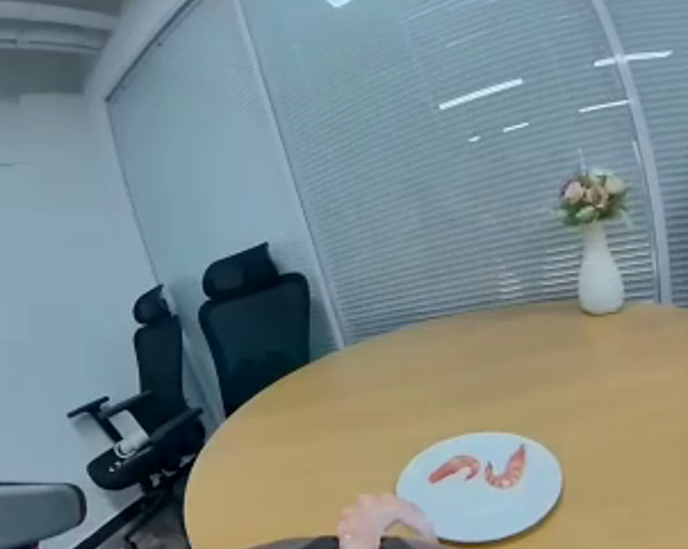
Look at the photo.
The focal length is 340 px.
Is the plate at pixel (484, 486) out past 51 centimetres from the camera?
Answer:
no
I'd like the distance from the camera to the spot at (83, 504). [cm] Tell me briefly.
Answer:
Roughly 13.1 centimetres from the viewpoint.
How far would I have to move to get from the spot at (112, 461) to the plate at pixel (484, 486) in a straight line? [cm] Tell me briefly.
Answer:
172.7 centimetres
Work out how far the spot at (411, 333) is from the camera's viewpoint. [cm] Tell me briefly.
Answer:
Estimated at 93.6 centimetres.
